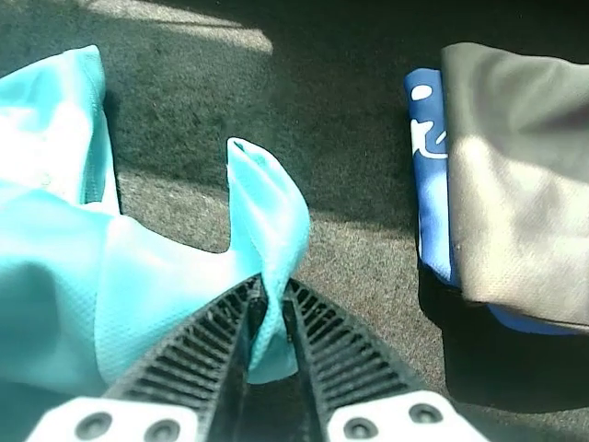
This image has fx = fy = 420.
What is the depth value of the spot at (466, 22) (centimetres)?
Roughly 30.7 centimetres.
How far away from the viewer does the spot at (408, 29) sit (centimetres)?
About 30.2 centimetres from the camera.
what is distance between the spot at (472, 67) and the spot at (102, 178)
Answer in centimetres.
22.1 centimetres
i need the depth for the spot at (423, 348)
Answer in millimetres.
234 millimetres, roughly.
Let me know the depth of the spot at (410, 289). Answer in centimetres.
About 24.4 centimetres from the camera.
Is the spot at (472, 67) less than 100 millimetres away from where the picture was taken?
No.
